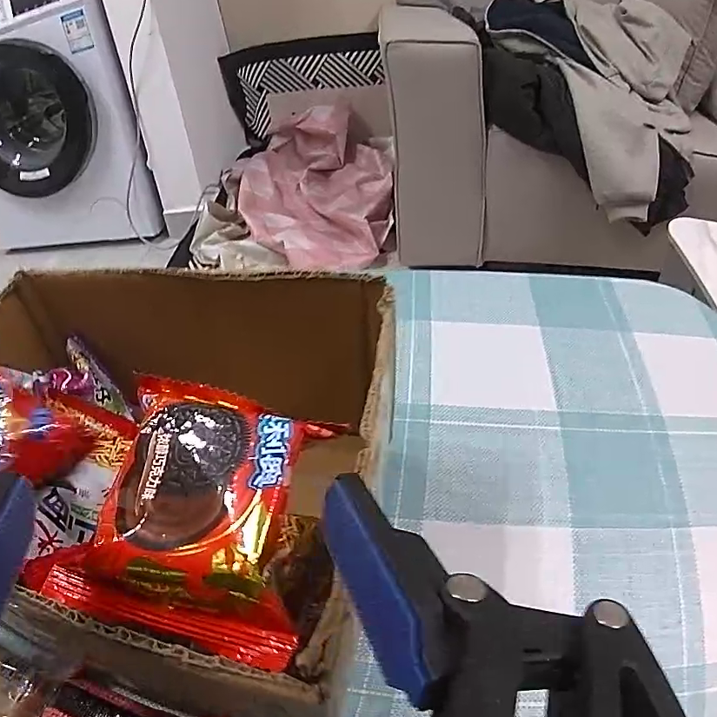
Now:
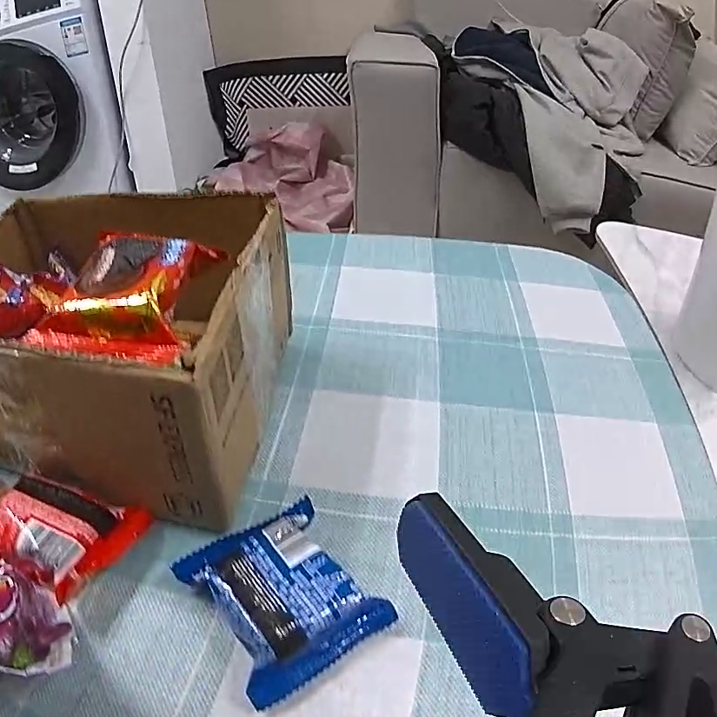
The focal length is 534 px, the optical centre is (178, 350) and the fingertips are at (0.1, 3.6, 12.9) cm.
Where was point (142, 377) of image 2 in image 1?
[241, 685]
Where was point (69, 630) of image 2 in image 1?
out of view
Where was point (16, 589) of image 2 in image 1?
out of view
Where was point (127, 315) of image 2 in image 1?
[209, 585]
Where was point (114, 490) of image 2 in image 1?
[183, 703]
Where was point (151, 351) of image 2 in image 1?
[249, 642]
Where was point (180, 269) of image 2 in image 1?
[284, 489]
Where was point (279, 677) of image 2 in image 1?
out of view
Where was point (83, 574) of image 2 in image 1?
out of view
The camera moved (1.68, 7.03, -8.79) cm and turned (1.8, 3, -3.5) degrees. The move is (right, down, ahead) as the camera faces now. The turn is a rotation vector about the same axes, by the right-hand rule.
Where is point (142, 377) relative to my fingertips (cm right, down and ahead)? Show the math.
Match in image 1: (241, 685)
Lens distortion: too large to triangulate
Estimated depth ≈ 18.9 cm
Right of the camera = (x − centre x) × depth / focal length = (142 − 178) × 18.9 / 534 = -1.3 cm
Down from the camera = (y − centre y) × depth / focal length = (377 − 350) × 18.9 / 534 = 1.0 cm
Offset = (right, down, depth) − fingertips = (-1.3, 1.0, 18.9) − (0.1, 3.6, 12.9) = (-1.4, -2.6, 6.0) cm
Between the fingers? no
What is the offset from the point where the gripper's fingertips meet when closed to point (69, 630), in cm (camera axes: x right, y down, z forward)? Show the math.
Match in image 1: out of view, so can't triangulate
Estimated depth ≈ 19.6 cm
Right of the camera ≈ -4.5 cm
Down from the camera ≈ 11.6 cm
Offset = (right, down, depth) − fingertips = (-4.5, 11.6, 19.6) − (0.1, 3.6, 12.9) = (-4.6, 8.0, 6.7) cm
Between the fingers? no
